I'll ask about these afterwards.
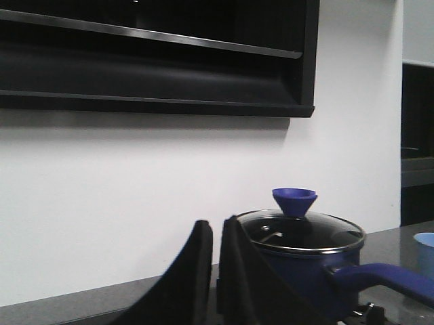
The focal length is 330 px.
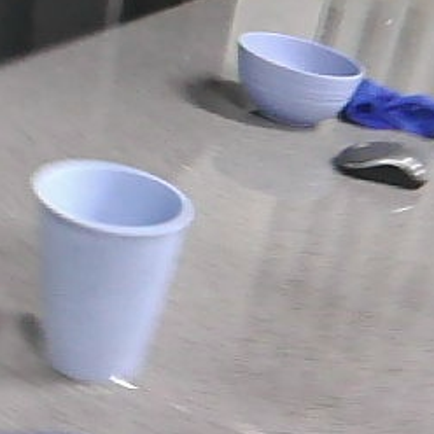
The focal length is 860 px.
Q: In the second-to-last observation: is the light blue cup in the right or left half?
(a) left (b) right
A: b
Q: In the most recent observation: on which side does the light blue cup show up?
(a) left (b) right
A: a
